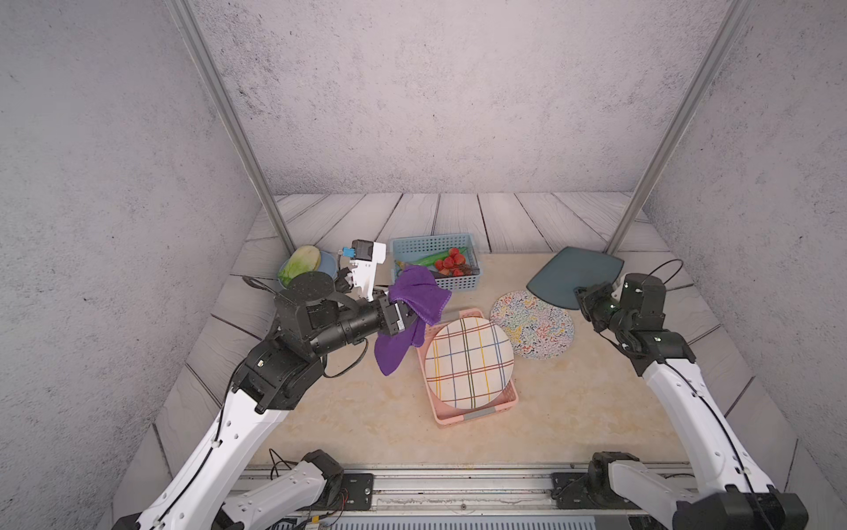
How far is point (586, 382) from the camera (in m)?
0.92
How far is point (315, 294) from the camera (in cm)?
40.8
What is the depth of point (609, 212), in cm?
114.5
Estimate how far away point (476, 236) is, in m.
1.21
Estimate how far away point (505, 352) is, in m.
0.88
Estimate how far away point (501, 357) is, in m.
0.88
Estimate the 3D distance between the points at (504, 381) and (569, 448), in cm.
21.9
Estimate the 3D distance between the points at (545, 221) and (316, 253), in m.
0.81
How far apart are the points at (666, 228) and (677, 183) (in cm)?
12.7
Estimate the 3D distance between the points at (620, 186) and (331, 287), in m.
1.02
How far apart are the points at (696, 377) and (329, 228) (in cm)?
108.1
